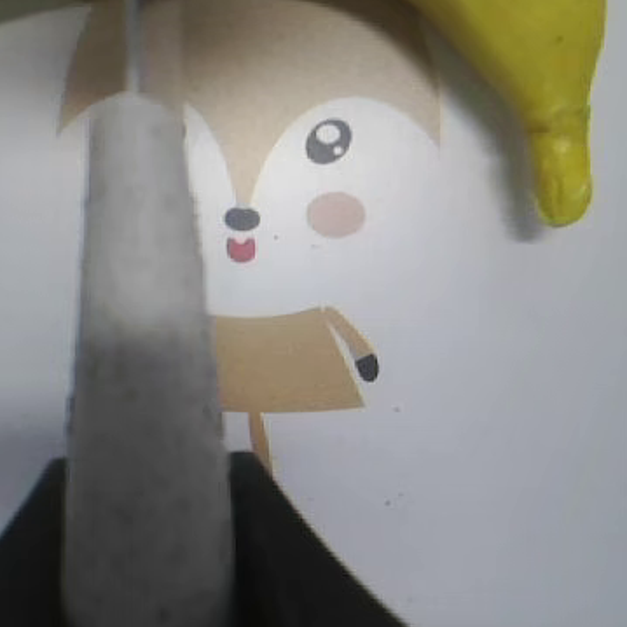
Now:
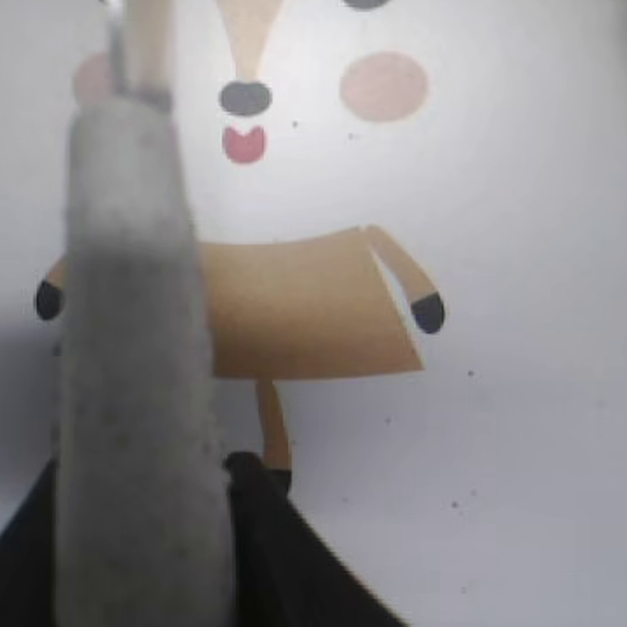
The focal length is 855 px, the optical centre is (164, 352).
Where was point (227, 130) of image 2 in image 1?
[230, 240]
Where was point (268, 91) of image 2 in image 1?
[257, 215]
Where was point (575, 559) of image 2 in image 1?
[472, 543]
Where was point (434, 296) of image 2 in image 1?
[370, 355]
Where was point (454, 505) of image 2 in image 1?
[387, 504]
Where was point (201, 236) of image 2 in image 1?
[211, 311]
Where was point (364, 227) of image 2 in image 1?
[323, 308]
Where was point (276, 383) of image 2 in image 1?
[263, 415]
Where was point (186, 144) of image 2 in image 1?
[201, 248]
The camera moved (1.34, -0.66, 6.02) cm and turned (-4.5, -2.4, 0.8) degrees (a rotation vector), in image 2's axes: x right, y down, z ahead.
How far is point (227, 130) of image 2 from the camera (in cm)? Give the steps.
Same point in image 1: (230, 240)
Lens distortion: small
Without the rotation = (230, 240) rotated by (4.5, 2.4, -0.8) degrees = (265, 169)
Parallax in y = 169 - 130 = 39 px
Pixels from centre = 169 - 352 = -183 px
Depth = (focal length · move down - pixels from centre · move ahead) / parallax = (855 · (-0.66) - (-183) · 6.02) / 39 = (-564.3 - (-1101.66)) / 39 = 537.36 / 39 = 13.8 cm
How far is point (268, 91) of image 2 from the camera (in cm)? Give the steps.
Same point in image 1: (257, 215)
Lens distortion: small
Without the rotation = (257, 215) rotated by (4.5, 2.4, -0.8) degrees = (293, 143)
Parallax in y = 143 - 91 = 52 px
Pixels from centre = 143 - 352 = -209 px
Depth = (focal length · move down - pixels from centre · move ahead) / parallax = (855 · (-0.66) - (-209) · 6.02) / 52 = (-564.3 - (-1258.18)) / 52 = 693.88 / 52 = 13.3 cm
